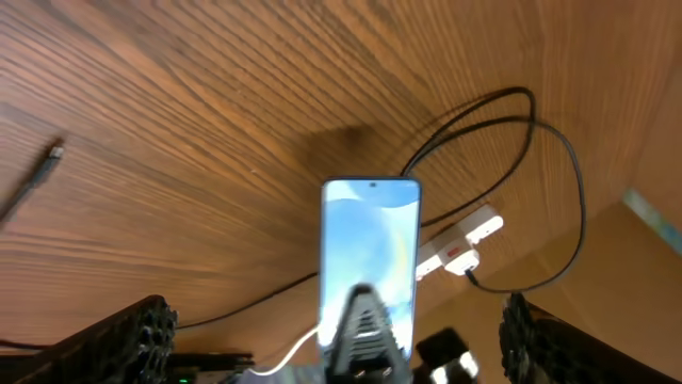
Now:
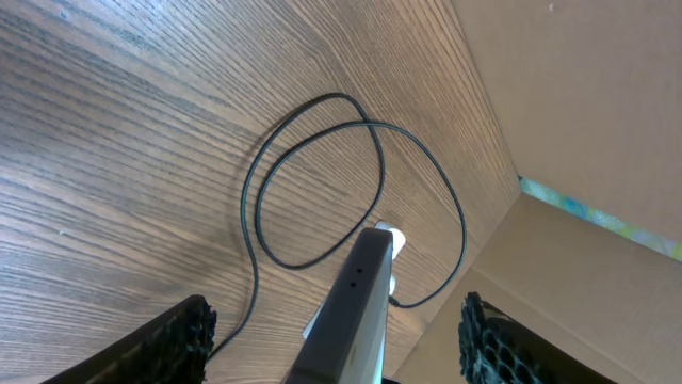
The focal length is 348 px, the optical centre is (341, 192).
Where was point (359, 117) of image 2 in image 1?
[527, 114]
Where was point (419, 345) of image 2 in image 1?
[455, 300]
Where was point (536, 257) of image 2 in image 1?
[605, 269]
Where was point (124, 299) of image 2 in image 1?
[271, 225]
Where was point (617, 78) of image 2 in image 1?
out of view
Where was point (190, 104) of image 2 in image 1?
[397, 80]
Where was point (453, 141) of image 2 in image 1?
[593, 147]
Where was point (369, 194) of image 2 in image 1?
[492, 180]
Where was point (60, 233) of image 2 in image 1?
[251, 170]
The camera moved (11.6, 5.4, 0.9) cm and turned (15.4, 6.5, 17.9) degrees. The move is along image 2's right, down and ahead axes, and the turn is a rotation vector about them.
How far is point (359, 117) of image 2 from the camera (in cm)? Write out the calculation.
In image 1: (527, 114)
Lens distortion: small
With the camera's turn undone = (527, 114) rotated by (-15.4, -6.5, -17.9) degrees = (457, 166)
Shift in x = 457 - 359 = 98 px
Pixels from centre = 457 - 341 = 116 px
Depth = (focal length * move right - pixels from centre * move ahead) / shift = (348 * 11.6 - 116 * 0.9) / 98 = (4036.8 - 104.4) / 98 = 3932.4 / 98 = 40.1 cm
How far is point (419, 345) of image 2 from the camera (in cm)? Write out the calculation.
In image 1: (455, 300)
Lens distortion: small
With the camera's turn undone = (455, 300) rotated by (-15.4, -6.5, -17.9) degrees = (468, 367)
Shift in x = 468 - 419 = 49 px
Pixels from centre = 468 - 341 = 127 px
Depth = (focal length * move right - pixels from centre * move ahead) / shift = (348 * 11.6 - 127 * 0.9) / 49 = (4036.8 - 114.3) / 49 = 3922.5 / 49 = 80.1 cm
